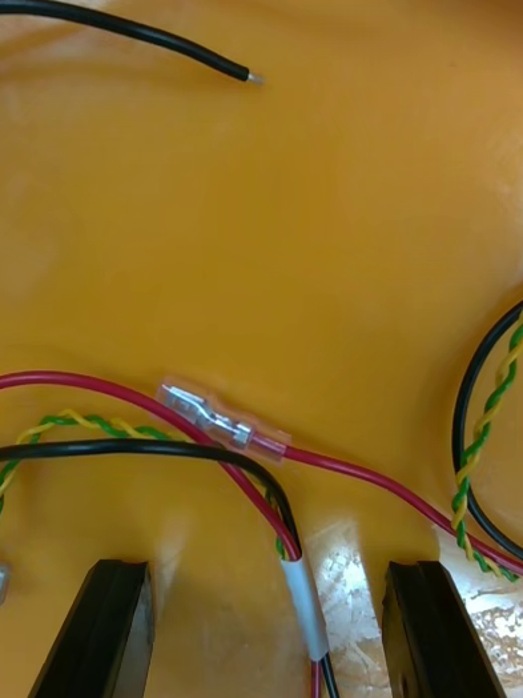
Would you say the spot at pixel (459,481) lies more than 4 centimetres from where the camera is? yes
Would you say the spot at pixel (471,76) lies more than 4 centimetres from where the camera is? yes
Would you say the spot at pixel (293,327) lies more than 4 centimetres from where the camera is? yes
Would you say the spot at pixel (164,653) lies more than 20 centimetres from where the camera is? no
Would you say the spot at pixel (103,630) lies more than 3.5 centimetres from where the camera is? yes
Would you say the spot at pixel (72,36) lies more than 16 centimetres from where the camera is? no
